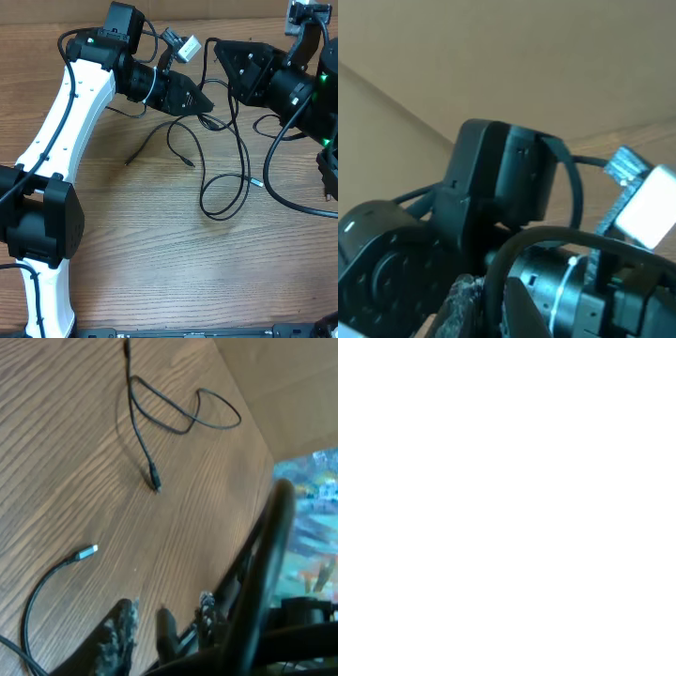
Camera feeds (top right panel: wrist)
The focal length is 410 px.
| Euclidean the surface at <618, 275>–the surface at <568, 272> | 3 centimetres |
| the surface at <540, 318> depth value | 7 centimetres |
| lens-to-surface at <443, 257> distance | 23 centimetres |
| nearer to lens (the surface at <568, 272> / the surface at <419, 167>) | the surface at <568, 272> |
